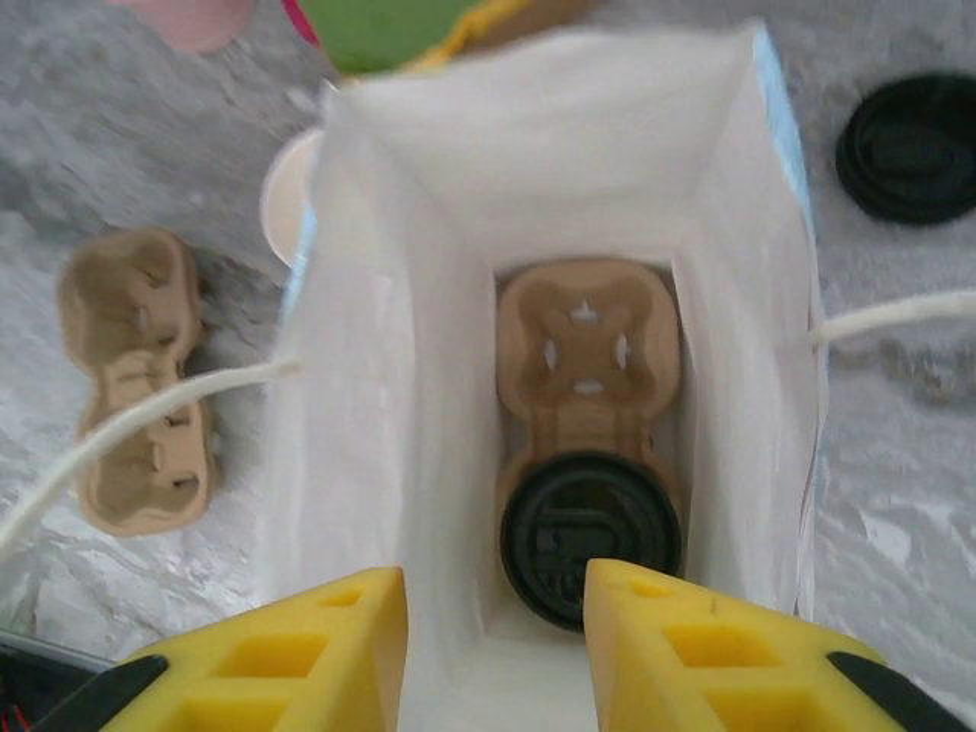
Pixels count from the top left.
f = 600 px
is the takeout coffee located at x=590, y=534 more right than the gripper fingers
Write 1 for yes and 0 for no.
1
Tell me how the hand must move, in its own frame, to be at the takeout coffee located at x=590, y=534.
Right 0.048 m, down 0.123 m, forward 0.155 m
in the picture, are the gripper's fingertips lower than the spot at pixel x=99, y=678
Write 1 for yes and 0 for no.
0
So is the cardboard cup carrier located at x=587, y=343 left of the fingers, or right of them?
Right
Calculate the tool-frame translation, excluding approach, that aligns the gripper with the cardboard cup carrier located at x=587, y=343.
Right 0.065 m, down 0.084 m
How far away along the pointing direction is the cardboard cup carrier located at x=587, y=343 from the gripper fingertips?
0.298 m
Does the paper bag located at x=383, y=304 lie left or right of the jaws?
Left
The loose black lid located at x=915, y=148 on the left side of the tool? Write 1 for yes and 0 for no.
0
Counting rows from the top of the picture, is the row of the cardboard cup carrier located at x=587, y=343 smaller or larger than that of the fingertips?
Smaller
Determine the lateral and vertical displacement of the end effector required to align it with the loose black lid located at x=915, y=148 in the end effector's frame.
Right 0.256 m, up 0.039 m
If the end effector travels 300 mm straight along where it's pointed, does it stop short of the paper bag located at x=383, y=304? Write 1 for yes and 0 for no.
0
